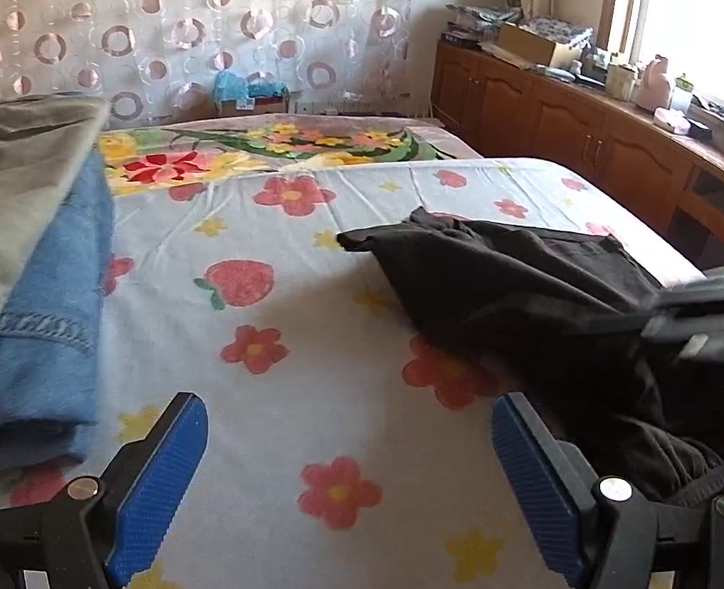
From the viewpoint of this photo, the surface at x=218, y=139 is 109 cm away.
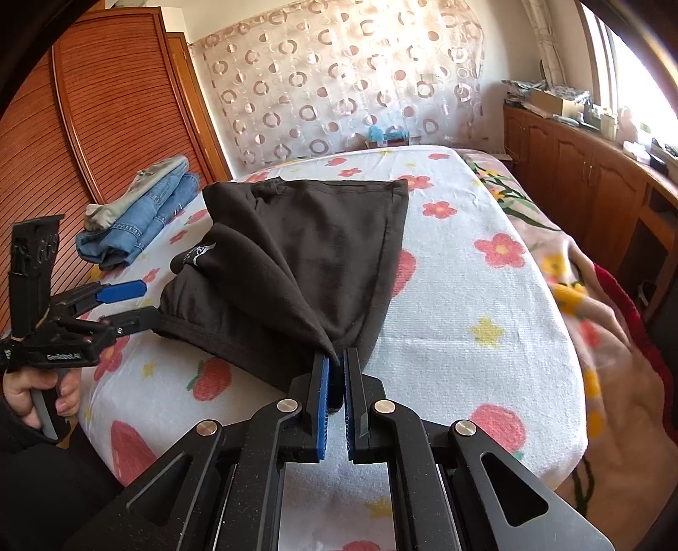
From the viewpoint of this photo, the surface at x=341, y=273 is 20 cm away.
